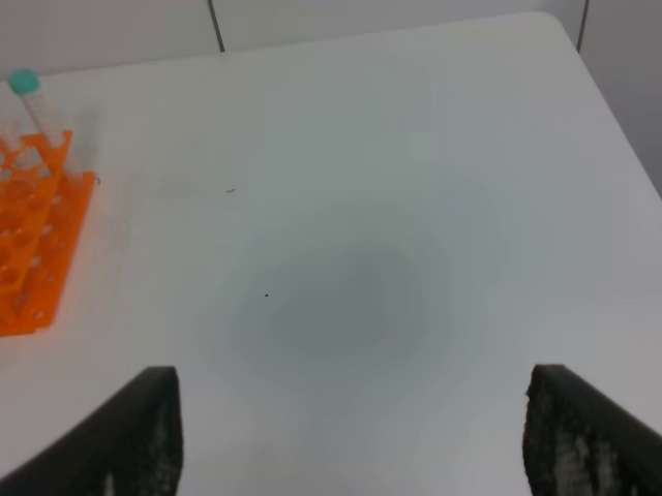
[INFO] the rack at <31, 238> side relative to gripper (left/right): left
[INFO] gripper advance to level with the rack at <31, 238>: 33 cm
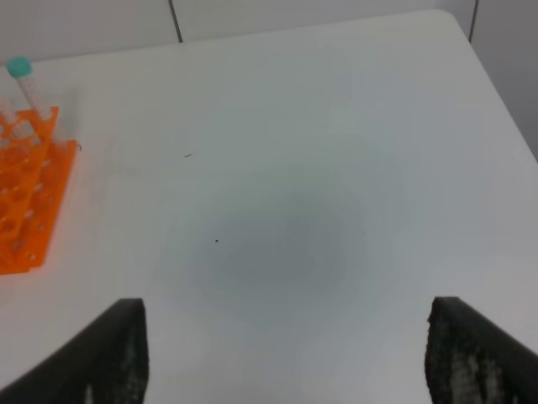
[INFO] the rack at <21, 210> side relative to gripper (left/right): left
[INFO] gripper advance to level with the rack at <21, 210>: 31 cm
